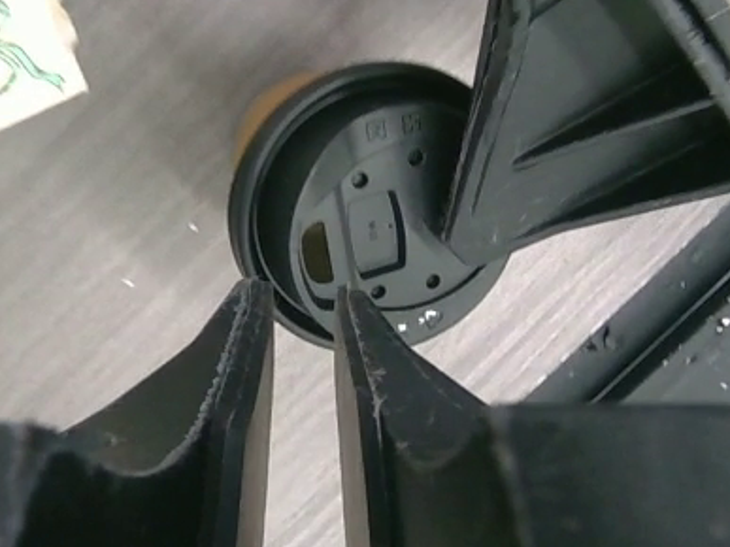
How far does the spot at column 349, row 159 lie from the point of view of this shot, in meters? Approx. 0.192 m
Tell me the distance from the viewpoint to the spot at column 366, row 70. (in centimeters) Approx. 19.9 cm
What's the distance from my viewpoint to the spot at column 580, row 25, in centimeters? Approx. 15.0 cm
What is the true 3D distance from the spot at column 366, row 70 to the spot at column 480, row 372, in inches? Approx. 7.7 in
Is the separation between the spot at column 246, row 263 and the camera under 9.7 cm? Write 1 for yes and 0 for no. 0
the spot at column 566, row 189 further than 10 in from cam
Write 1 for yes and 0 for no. 0
